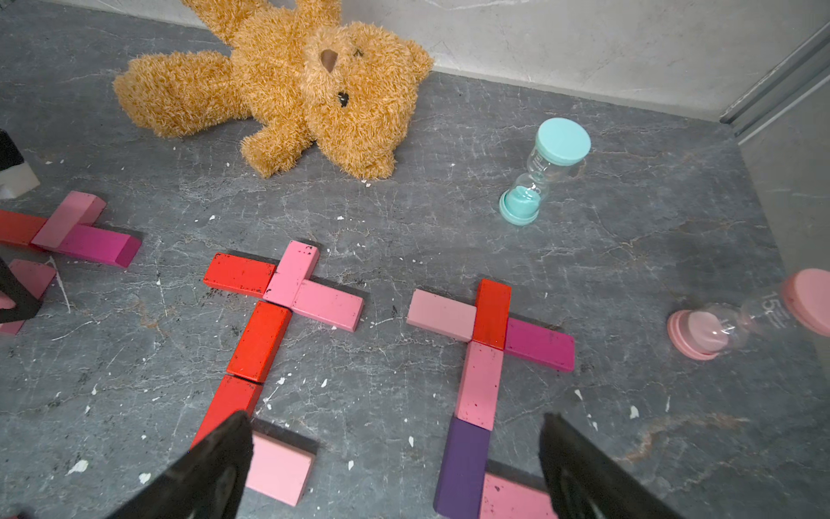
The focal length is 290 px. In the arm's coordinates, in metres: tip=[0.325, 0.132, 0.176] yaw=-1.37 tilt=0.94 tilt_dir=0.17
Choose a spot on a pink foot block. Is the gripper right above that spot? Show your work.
Pink foot block: at (439, 314)
Going straight down, the gripper lands at: (392, 423)
Error right in the picture ≈ 0.041 m
Error up in the picture ≈ 0.082 m
Picture right, in the arm's axes = (cos(yaw), sin(yaw)) = (cos(-1.37), sin(-1.37)) = (0.199, -0.980)
Picture up, in the arm's axes = (-sin(yaw), cos(yaw)) = (0.980, 0.199)
Move = error right × picture right + error up × picture up = 0.041 × (0.199, -0.980) + 0.082 × (0.980, 0.199) = (0.089, -0.024) m
Target = tip + move = (0.325, 0.132) + (0.089, -0.024) = (0.414, 0.108) m
Length of the move = √(0.089² + (-0.024)²) = 0.092 m
Lined up (within 0.02 m)? 0.092 ≥ 0.02, so no
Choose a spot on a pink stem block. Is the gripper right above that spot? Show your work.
Pink stem block: at (324, 303)
Going straight down, the gripper lands at: (392, 423)
Error right in the picture ≈ -0.064 m
Error up in the picture ≈ 0.091 m
Picture right, in the arm's axes = (cos(yaw), sin(yaw)) = (cos(-1.37), sin(-1.37)) = (0.199, -0.980)
Picture up, in the arm's axes = (-sin(yaw), cos(yaw)) = (0.980, 0.199)
Move = error right × picture right + error up × picture up = -0.064 × (0.199, -0.980) + 0.091 × (0.980, 0.199) = (0.076, 0.081) m
Target = tip + move = (0.325, 0.132) + (0.076, 0.081) = (0.401, 0.213) m
Length of the move = √(0.076² + 0.081²) = 0.111 m
Lined up (within 0.02 m)? 0.111 ≥ 0.02, so no
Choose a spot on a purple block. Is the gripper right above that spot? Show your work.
Purple block: at (465, 500)
Going straight down, the gripper lands at: (392, 423)
Error right in the picture ≈ 0.054 m
Error up in the picture ≈ -0.045 m
Picture right, in the arm's axes = (cos(yaw), sin(yaw)) = (cos(-1.37), sin(-1.37)) = (0.199, -0.980)
Picture up, in the arm's axes = (-sin(yaw), cos(yaw)) = (0.980, 0.199)
Move = error right × picture right + error up × picture up = 0.054 × (0.199, -0.980) + (-0.045) × (0.980, 0.199) = (-0.033, -0.062) m
Target = tip + move = (0.325, 0.132) + (-0.033, -0.062) = (0.292, 0.070) m
Length of the move = √((-0.033)² + (-0.062)²) = 0.070 m
Lined up (within 0.02 m)? 0.070 ≥ 0.02, so no
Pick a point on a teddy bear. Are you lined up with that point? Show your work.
Teddy bear: at (327, 81)
Going straight down, the gripper lands at: (392, 423)
Error right in the picture ≈ -0.066 m
Error up in the picture ≈ 0.261 m
Picture right, in the arm's axes = (cos(yaw), sin(yaw)) = (cos(-1.37), sin(-1.37)) = (0.199, -0.980)
Picture up, in the arm's axes = (-sin(yaw), cos(yaw)) = (0.980, 0.199)
Move = error right × picture right + error up × picture up = -0.066 × (0.199, -0.980) + 0.261 × (0.980, 0.199) = (0.243, 0.117) m
Target = tip + move = (0.325, 0.132) + (0.243, 0.117) = (0.568, 0.249) m
Length of the move = √(0.243² + 0.117²) = 0.270 m
Lined up (within 0.02 m)? 0.270 ≥ 0.02, so no
